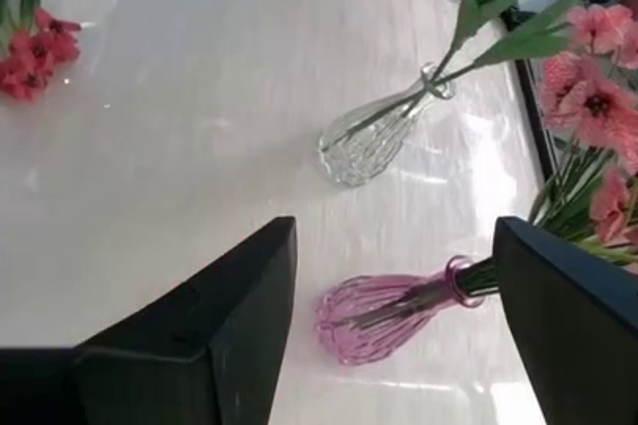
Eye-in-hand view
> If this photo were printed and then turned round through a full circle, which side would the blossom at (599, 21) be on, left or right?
right
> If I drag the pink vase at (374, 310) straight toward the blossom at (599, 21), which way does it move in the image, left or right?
right
